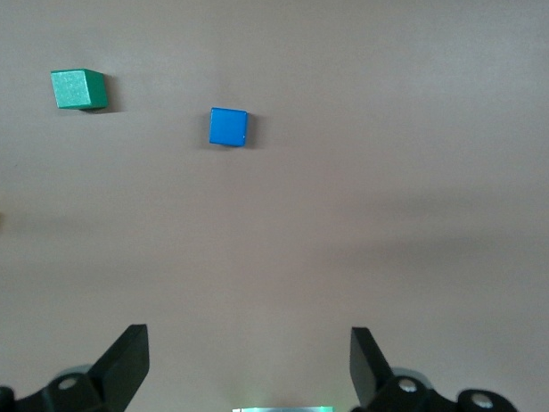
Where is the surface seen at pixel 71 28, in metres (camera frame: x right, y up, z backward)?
(-0.295, 0.257, -0.501)

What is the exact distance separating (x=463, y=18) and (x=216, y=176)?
1.424 ft

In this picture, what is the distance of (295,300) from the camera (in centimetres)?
59.8

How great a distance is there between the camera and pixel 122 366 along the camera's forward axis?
4.85 inches

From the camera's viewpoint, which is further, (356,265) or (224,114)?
(356,265)

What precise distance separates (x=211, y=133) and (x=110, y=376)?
1.334ft

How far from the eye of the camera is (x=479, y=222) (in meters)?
0.567

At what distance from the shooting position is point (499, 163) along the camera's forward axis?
54.5cm

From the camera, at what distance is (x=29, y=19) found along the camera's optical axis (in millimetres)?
498

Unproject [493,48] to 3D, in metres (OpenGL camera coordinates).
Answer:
(0.324, 0.233, -0.507)

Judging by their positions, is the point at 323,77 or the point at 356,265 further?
the point at 356,265

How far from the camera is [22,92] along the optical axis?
1.707 ft

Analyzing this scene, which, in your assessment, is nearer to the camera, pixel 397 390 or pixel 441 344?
pixel 397 390

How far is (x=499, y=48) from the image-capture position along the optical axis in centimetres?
50.7

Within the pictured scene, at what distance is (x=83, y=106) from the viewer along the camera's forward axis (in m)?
0.481

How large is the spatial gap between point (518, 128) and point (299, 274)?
0.417m

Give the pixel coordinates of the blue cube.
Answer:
(228, 127)

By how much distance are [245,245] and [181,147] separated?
0.188 m
